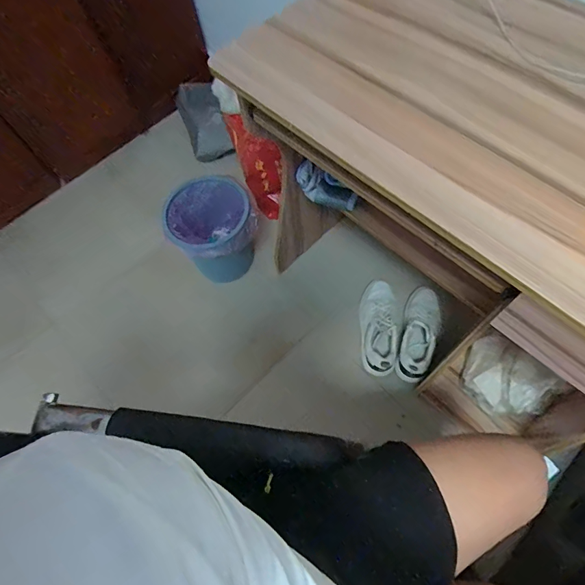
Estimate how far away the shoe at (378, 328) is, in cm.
114.6
